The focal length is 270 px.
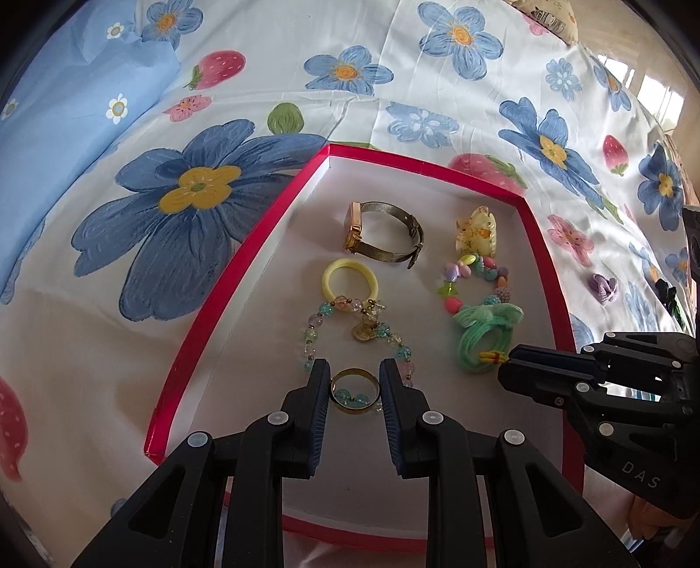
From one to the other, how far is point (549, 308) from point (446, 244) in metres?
0.096

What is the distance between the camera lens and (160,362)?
0.122 m

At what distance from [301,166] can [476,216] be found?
0.167 meters

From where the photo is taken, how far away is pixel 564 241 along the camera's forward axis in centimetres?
24.1

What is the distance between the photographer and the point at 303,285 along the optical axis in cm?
16.8

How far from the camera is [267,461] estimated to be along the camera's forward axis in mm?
61

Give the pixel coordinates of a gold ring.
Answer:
(353,389)

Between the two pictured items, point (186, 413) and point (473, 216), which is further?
point (473, 216)

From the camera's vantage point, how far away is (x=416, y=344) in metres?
0.152

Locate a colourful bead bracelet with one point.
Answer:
(477, 280)

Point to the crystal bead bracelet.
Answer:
(350, 335)

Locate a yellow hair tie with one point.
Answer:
(350, 282)

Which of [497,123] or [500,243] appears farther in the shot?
[497,123]

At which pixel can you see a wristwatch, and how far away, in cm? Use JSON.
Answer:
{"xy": [386, 233], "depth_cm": 20.2}

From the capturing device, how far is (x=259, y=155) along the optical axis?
24.2 centimetres

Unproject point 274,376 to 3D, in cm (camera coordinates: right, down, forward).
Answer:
(-4.2, 4.0, 13.3)

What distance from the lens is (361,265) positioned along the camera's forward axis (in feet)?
0.582

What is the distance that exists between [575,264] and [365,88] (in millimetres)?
389

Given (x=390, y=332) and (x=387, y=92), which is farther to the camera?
(x=387, y=92)

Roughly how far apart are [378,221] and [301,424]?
0.170 metres

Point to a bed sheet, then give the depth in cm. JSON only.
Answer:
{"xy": [393, 78], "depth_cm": 33.8}

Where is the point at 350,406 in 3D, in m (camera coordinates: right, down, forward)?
(-0.002, 0.054, 0.127)

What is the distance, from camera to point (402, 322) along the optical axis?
16.0cm
